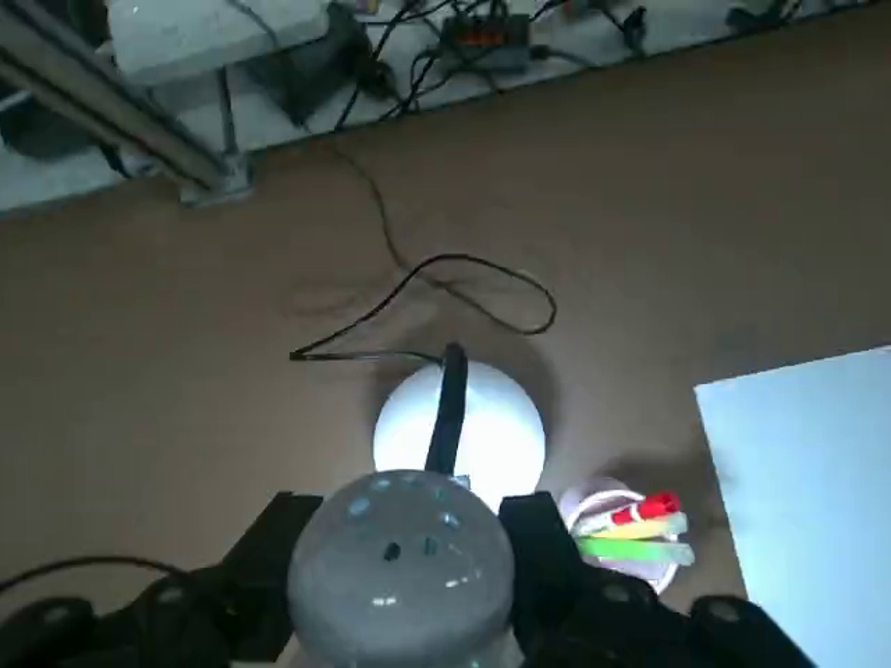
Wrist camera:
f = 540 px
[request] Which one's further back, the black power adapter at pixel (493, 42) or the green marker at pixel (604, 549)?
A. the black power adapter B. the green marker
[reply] A. the black power adapter
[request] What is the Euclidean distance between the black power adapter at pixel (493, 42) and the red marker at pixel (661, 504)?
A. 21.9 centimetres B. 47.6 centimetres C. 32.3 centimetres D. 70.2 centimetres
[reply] B. 47.6 centimetres
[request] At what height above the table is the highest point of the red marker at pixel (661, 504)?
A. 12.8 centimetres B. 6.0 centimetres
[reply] A. 12.8 centimetres
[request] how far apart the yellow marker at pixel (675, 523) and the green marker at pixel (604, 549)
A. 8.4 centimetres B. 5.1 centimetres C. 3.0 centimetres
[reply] A. 8.4 centimetres
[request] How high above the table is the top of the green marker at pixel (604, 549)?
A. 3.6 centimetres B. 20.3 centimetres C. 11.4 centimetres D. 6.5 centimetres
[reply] C. 11.4 centimetres
